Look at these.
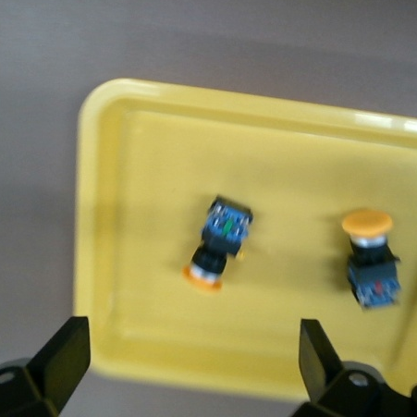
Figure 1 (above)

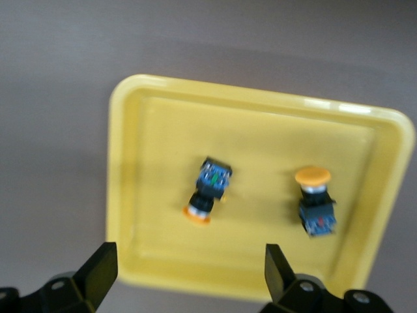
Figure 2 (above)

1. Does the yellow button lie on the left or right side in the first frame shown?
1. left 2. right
2.
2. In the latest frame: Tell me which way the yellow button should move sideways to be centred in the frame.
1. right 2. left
2.
